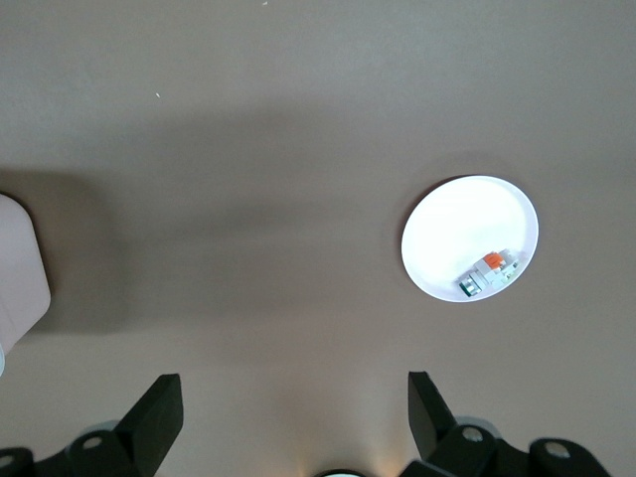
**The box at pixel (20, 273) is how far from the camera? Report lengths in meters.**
I'd say 0.49 m.

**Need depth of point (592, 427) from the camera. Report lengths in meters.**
About 0.68 m.

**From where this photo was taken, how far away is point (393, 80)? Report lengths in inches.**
Point (393, 80) sits about 18 in away.

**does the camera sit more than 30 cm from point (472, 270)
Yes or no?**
yes

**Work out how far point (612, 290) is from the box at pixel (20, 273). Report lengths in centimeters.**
My estimate is 83 cm.

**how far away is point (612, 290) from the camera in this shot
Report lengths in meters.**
0.57 m.

